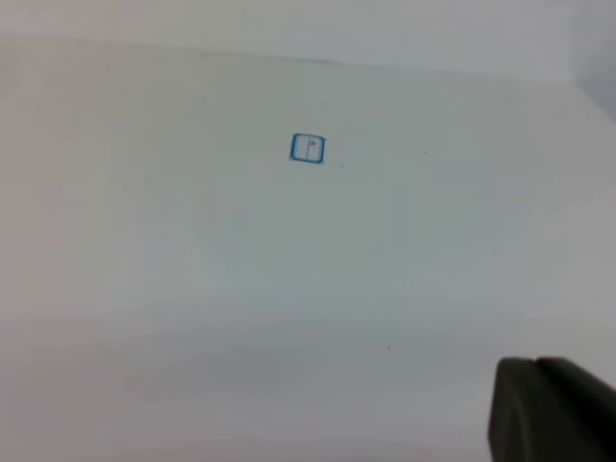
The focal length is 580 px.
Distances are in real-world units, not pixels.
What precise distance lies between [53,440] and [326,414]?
127 mm

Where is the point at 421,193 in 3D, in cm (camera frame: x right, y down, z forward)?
(9.3, -4.1, 44.4)

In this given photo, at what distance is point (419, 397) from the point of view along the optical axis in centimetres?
31.0

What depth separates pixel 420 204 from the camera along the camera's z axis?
1.421 feet

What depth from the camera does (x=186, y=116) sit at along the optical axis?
1.538 ft

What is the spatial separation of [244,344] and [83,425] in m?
0.089

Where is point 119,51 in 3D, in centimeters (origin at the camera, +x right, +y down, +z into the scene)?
(-15.8, -17.5, 52.6)

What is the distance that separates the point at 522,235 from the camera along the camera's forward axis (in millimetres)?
426

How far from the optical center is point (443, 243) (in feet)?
1.330

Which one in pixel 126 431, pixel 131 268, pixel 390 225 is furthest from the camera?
pixel 390 225

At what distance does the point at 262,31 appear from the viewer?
1.793 feet

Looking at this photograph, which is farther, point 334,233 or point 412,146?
point 412,146

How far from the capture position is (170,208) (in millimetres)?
387

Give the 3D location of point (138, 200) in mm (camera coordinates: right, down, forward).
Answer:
(-105, -31, 387)

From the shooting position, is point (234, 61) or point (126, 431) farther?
point (234, 61)

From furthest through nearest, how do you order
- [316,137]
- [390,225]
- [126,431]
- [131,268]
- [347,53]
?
1. [347,53]
2. [316,137]
3. [390,225]
4. [131,268]
5. [126,431]

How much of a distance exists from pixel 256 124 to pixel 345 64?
152 mm

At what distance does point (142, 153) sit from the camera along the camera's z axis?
42.5 cm

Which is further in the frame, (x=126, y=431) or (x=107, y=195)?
(x=107, y=195)

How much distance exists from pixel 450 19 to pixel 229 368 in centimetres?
41.8

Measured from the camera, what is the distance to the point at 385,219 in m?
0.414

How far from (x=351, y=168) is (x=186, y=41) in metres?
0.215

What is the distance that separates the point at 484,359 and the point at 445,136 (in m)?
0.240
